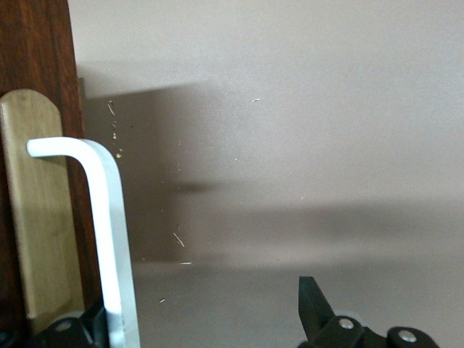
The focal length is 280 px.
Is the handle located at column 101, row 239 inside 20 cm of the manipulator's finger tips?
Yes.
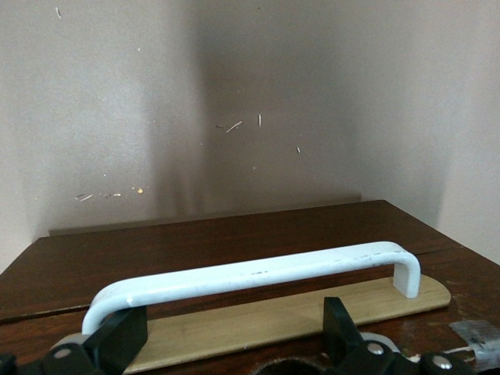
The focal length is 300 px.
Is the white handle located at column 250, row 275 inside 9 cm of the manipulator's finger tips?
Yes.
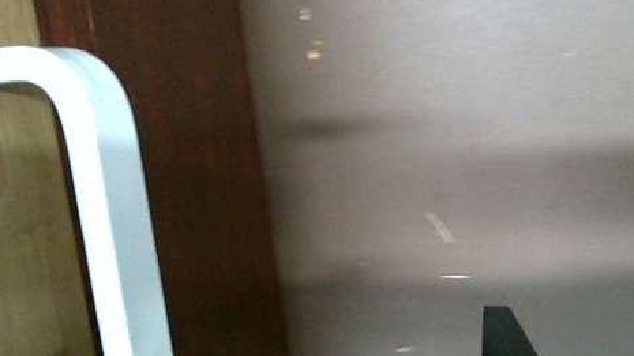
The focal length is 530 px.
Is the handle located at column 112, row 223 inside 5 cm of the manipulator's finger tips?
No.
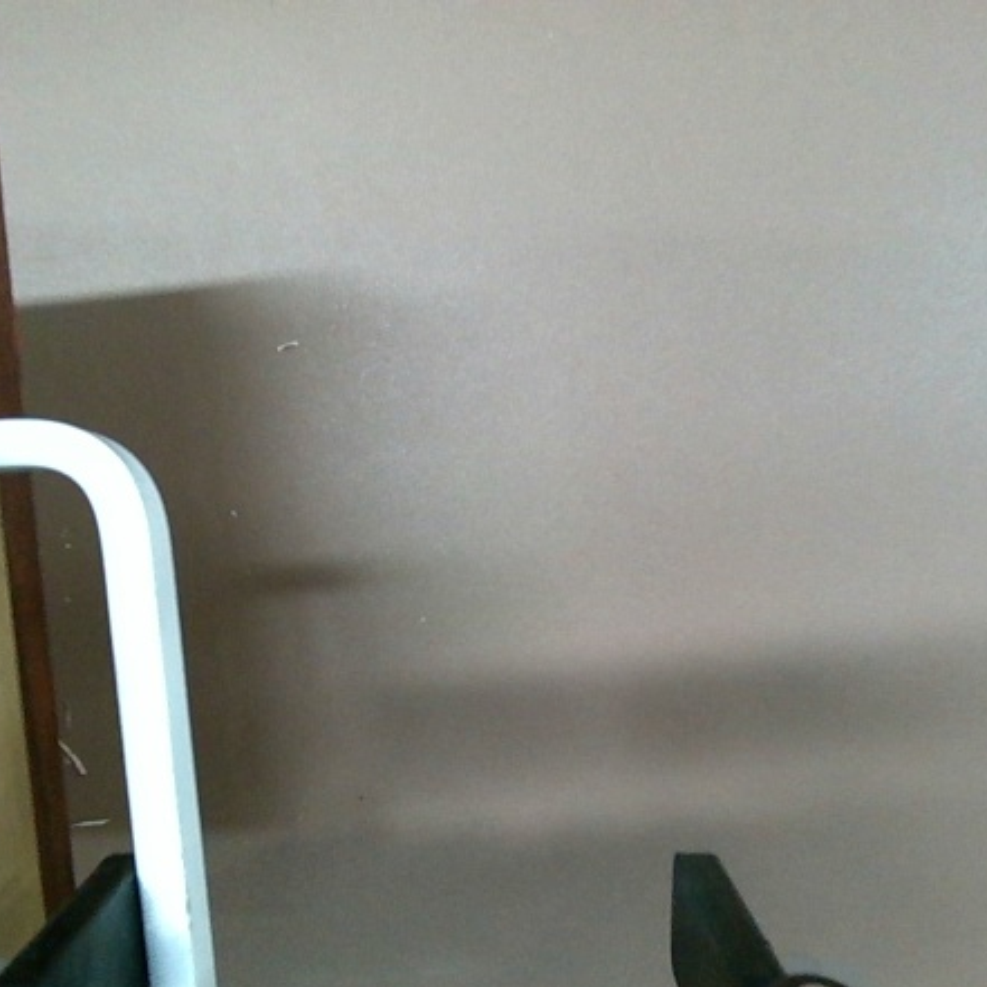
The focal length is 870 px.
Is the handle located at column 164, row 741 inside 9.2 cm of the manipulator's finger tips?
Yes.
